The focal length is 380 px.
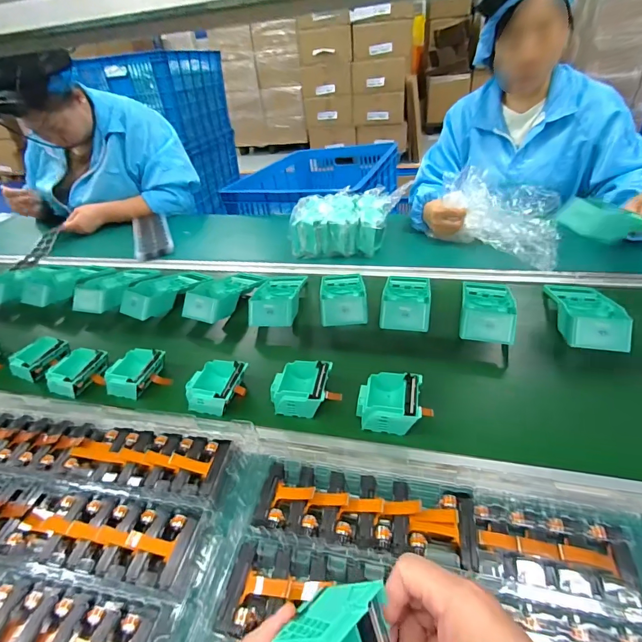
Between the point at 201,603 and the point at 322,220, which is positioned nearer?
the point at 201,603

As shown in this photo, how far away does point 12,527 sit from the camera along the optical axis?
395 millimetres

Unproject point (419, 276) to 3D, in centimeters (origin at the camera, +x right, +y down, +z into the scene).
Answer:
(20.8, -9.5, 80.3)

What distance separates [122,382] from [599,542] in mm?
615

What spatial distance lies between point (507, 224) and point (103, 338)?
2.955ft

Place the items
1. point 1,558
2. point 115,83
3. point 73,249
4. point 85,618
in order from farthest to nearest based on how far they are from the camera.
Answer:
point 115,83 > point 73,249 > point 1,558 > point 85,618

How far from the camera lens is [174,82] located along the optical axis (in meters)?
1.88

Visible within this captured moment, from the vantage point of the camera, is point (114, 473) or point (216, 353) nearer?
point (114, 473)

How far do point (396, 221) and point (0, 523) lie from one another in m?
0.94

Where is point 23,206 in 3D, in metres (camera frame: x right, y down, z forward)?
(-0.917, -0.354, 1.171)

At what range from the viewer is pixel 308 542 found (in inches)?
13.90

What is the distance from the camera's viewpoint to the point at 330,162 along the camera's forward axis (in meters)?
1.81

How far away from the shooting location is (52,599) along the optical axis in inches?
13.47

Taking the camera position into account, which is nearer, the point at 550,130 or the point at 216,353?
the point at 216,353

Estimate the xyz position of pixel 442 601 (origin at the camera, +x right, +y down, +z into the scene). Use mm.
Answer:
(71, 163, 221)

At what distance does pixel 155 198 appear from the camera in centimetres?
120.0

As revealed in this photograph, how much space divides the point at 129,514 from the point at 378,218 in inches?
27.79

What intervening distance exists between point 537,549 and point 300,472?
9.11 inches

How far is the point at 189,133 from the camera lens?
2.00 metres

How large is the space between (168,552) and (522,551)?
328 mm

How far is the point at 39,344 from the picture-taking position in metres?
0.67

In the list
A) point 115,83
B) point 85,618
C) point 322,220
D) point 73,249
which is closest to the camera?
point 85,618

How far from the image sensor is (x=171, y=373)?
645mm
